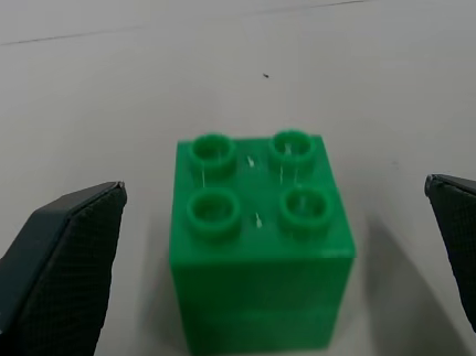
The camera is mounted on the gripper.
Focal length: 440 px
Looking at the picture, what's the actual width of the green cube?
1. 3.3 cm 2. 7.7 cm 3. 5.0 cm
1.
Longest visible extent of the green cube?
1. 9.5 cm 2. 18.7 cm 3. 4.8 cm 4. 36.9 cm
3.
